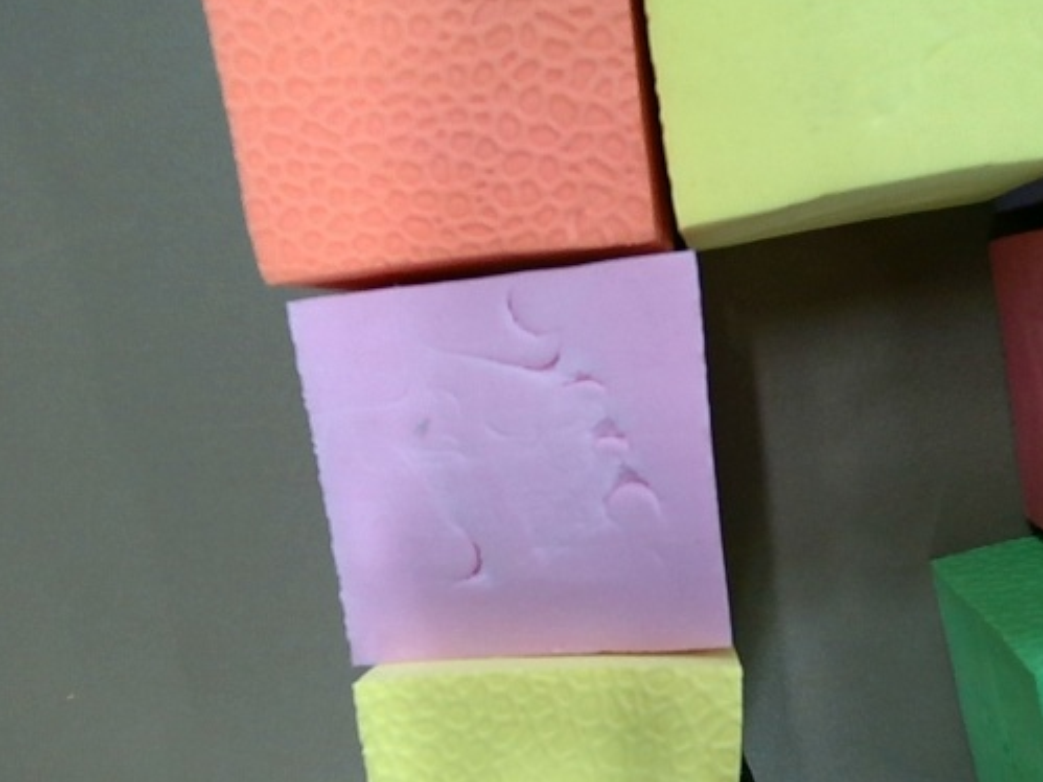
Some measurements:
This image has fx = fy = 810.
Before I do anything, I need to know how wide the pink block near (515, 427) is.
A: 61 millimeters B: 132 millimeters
A

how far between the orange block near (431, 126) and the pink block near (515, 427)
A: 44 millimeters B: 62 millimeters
A

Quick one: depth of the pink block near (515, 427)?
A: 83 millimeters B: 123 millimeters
B

